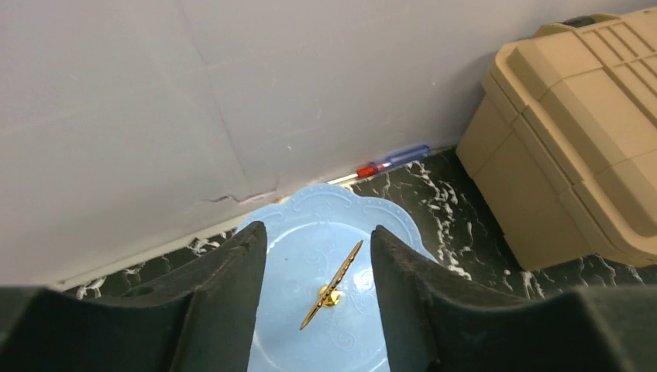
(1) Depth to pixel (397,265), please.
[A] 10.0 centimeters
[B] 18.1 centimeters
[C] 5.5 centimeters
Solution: A
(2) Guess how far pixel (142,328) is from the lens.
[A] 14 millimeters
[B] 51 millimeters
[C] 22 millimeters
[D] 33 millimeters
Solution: B
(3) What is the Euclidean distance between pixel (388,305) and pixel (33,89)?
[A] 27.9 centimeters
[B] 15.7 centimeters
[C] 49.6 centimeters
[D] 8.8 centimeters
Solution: A
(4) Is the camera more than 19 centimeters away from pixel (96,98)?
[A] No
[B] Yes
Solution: B
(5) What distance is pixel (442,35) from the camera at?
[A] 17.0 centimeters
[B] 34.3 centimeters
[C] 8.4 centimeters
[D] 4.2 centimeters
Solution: B
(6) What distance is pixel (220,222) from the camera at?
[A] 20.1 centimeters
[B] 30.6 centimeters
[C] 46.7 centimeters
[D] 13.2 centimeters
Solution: C
